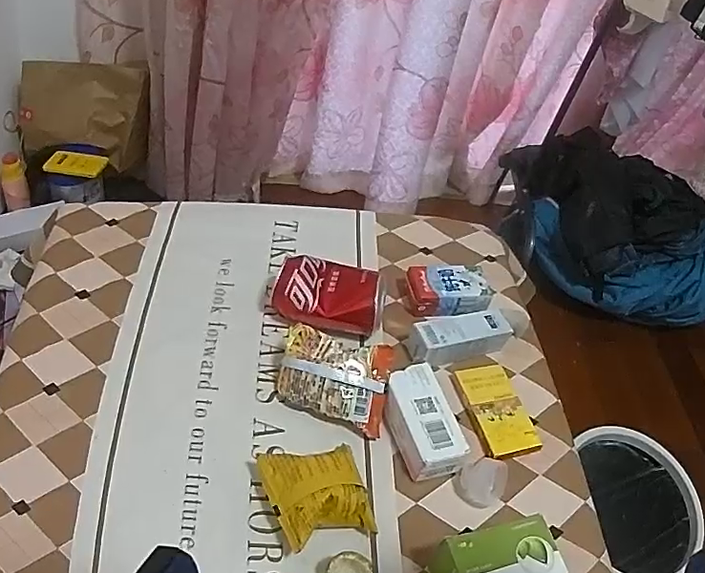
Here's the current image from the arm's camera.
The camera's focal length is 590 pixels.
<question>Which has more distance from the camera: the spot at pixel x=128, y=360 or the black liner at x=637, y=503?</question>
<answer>That would be the black liner at x=637, y=503.</answer>
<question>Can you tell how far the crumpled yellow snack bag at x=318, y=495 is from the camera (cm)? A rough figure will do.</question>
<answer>Roughly 41 cm.</answer>
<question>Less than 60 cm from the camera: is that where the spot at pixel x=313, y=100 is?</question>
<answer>No.</answer>
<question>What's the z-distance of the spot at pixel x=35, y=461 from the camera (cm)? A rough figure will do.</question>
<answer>Somewhere near 43 cm.</answer>
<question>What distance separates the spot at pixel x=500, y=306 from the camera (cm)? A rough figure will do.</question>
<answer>The spot at pixel x=500, y=306 sits about 65 cm away.</answer>
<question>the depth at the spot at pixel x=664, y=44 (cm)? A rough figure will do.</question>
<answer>That's 107 cm.</answer>
